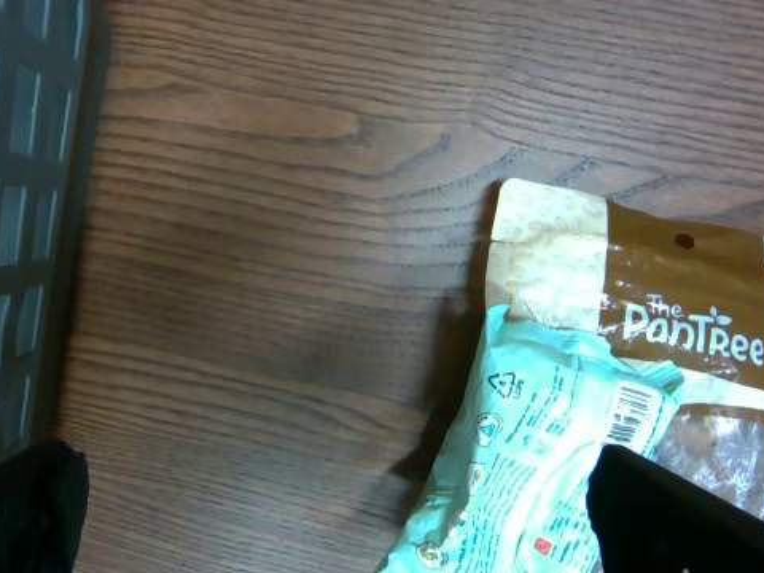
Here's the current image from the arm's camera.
the PanTree pouch at pixel 701,295 left/right of gripper ... right
TCP lateral offset to the teal packet at pixel 556,400 ... right 8.1 cm
the teal packet at pixel 556,400 forward separation from the fingertips along the gripper's axis ... 7.4 cm
fingers to the PanTree pouch at pixel 701,295 forward along the gripper's pointing direction ... 10.4 cm
